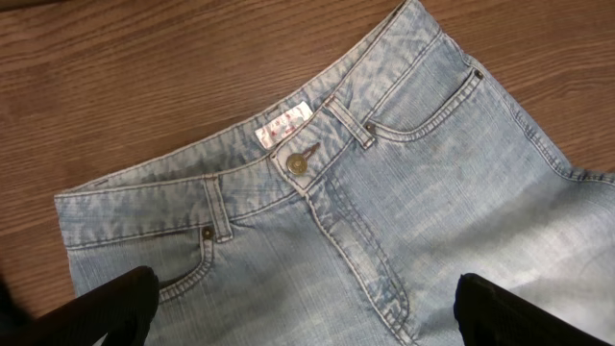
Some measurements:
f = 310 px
Q: Would the waistband near (204, 186) remain out ahead of the end effector after it moves 20cm forward? Write 1 for yes and 0 for no.
A: 0
Q: How far left or right of the fingertips is the brass button near (295, 162)?
A: Left: 1.1cm.
Q: What advance is still needed to bring the fingertips level with the brass button near (295, 162)?
A: 16.9cm.
Q: Please report the left/right offset of the waistband near (204, 186) from the gripper.
A: Left: 8.6cm.
